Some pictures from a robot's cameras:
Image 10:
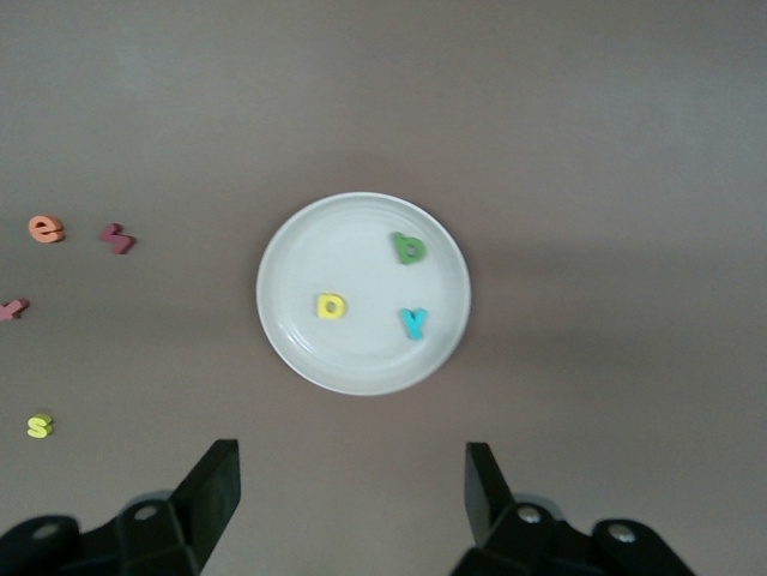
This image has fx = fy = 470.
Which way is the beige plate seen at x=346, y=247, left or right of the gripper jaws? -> Left.
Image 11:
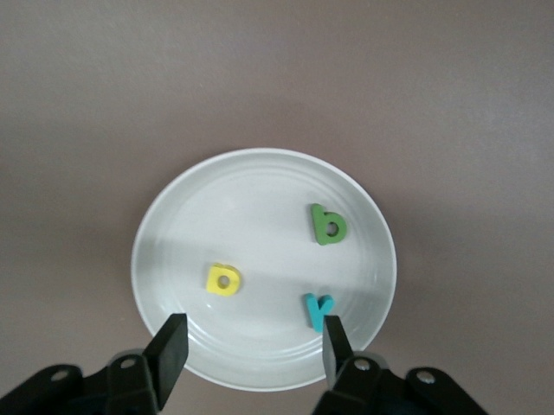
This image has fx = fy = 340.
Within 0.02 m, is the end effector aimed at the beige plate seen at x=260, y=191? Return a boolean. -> False
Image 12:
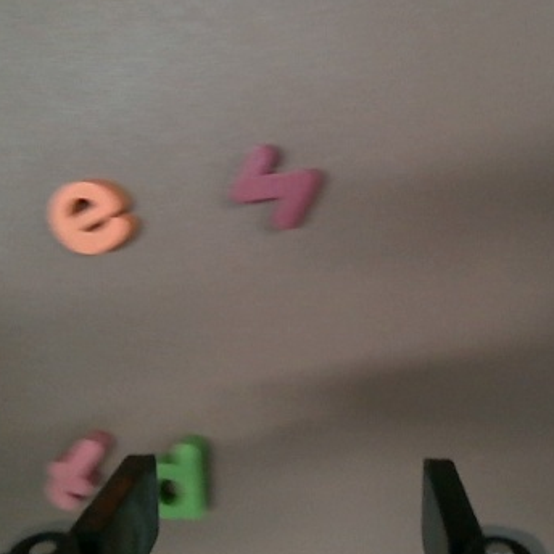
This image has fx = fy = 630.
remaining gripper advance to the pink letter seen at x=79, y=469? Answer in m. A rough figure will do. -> 0.07 m.
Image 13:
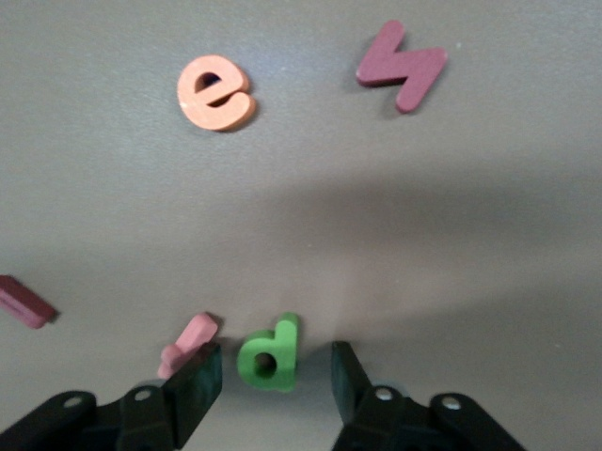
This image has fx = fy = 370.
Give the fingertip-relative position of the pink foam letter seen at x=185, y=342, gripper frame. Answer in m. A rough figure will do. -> Left 0.04 m, up 0.01 m, back 0.01 m.
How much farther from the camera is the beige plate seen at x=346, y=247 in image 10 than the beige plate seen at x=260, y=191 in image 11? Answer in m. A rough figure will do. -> 0.19 m.
